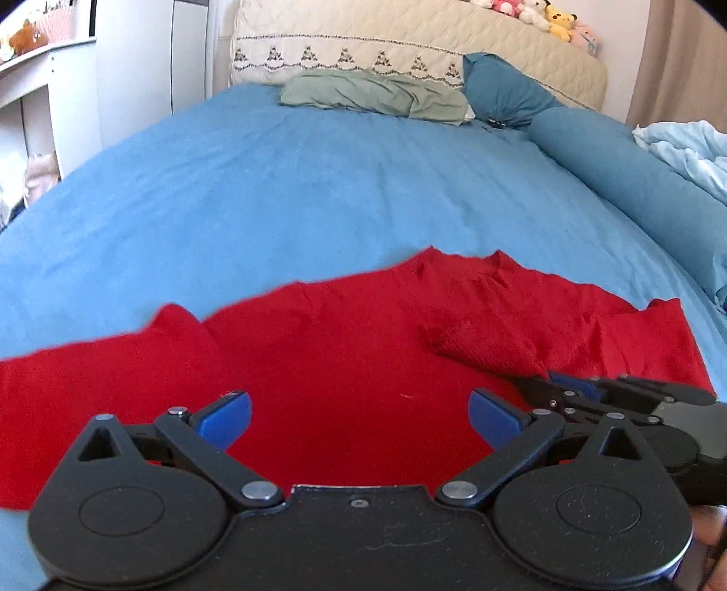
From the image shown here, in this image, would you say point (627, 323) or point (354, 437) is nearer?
point (354, 437)

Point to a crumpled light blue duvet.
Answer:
(691, 150)

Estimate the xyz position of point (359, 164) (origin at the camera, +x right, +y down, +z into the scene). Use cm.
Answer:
(-0.3, -24.4, 50.6)

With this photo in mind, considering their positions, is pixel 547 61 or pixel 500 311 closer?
pixel 500 311

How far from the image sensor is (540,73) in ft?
3.516

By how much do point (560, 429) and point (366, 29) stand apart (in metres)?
1.545

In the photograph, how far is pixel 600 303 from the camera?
1.004 ft

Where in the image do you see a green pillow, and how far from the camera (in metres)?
(373, 93), 0.917 metres

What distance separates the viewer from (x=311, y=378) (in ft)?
0.663

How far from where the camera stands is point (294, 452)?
166 mm

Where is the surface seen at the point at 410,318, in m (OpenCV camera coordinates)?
(0.037, 0.001, 0.252)

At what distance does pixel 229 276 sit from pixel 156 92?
1.153 m

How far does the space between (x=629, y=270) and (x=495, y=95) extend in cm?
105.9

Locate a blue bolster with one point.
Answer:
(636,173)

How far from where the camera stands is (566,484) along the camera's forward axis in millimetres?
56

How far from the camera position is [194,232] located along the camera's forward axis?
1.010 ft

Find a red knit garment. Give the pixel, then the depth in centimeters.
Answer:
[341, 346], 22.3 centimeters

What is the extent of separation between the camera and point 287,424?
0.178 meters

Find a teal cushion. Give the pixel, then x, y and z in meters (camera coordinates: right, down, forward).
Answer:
[500, 91], at (0.558, -0.900, 1.049)

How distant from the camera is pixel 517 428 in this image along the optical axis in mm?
94

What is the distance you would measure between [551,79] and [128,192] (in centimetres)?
167.2

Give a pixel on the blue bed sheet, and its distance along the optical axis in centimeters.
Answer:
[318, 191], 40.8 centimeters

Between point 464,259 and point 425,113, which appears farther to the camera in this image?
point 425,113
